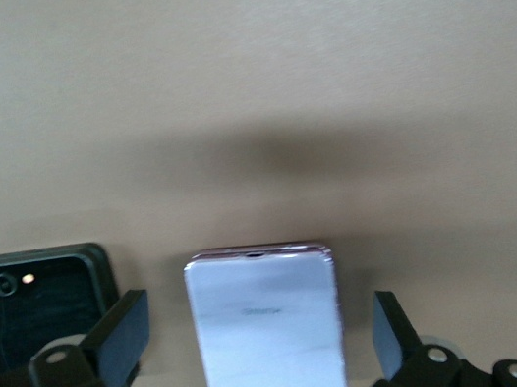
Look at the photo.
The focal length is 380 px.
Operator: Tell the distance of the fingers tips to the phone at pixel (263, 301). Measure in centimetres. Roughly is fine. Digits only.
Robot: 3
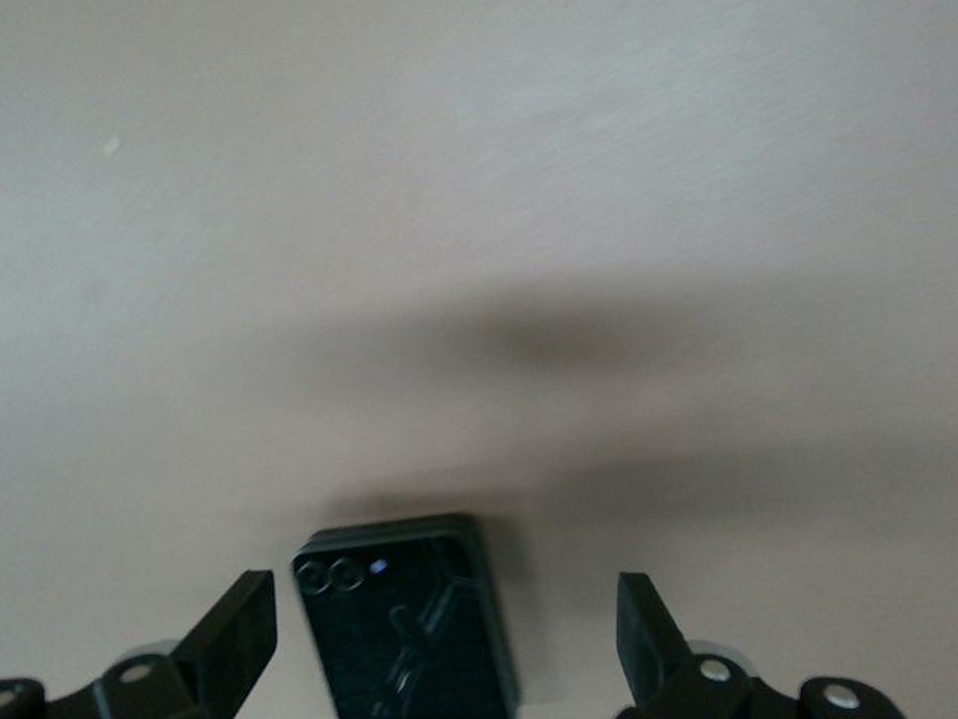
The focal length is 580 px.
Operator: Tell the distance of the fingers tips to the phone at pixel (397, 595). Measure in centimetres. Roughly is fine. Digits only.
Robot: 5
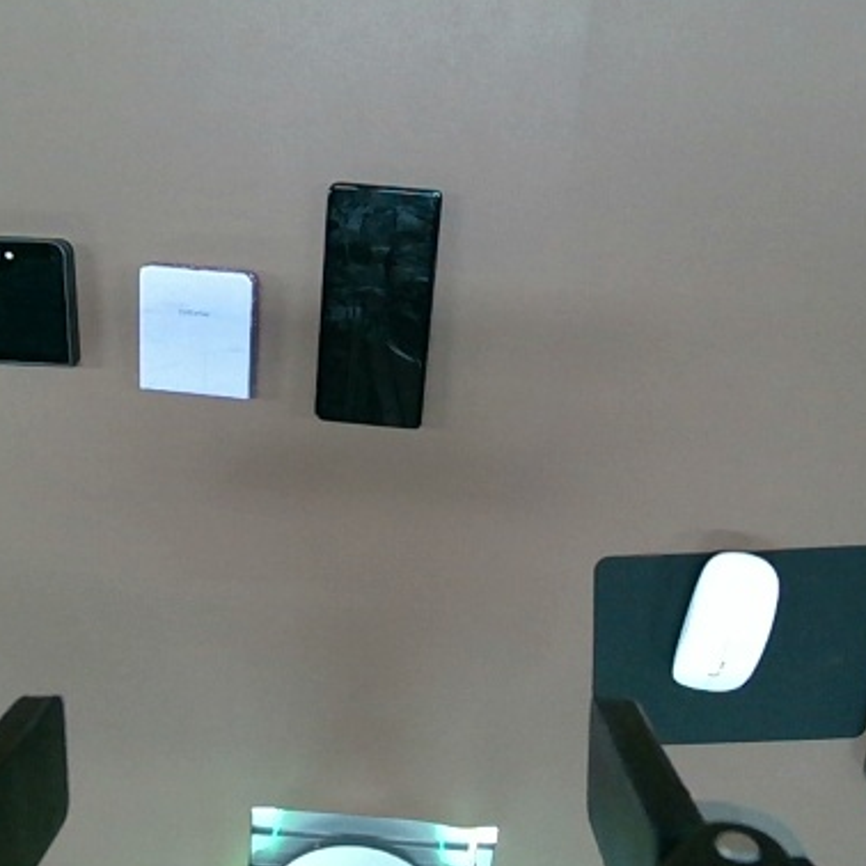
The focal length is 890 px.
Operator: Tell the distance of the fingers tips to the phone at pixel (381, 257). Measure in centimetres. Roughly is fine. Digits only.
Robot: 43
